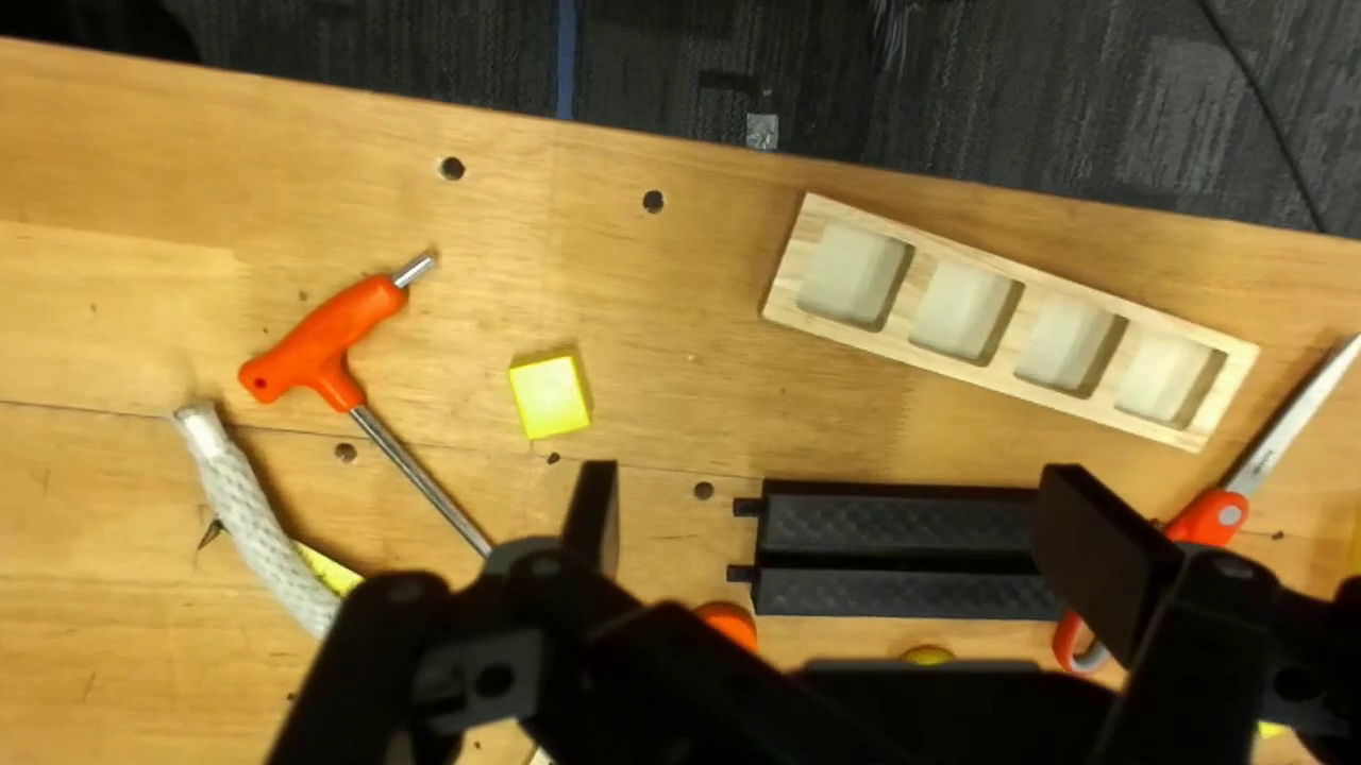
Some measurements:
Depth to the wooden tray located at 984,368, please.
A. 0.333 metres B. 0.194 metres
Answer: A.
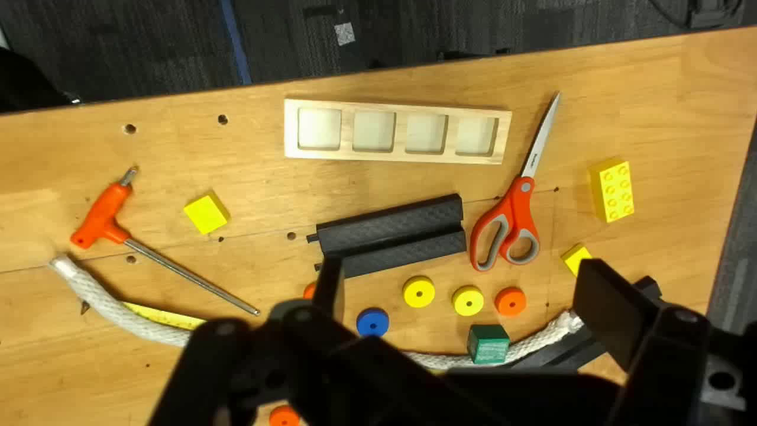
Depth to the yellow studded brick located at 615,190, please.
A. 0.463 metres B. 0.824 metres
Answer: A.
